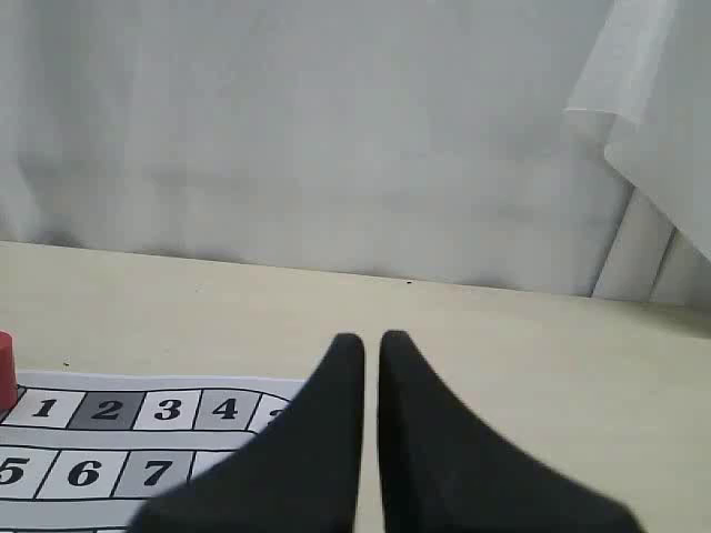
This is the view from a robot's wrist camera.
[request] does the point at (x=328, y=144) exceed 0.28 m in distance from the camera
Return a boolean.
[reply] true
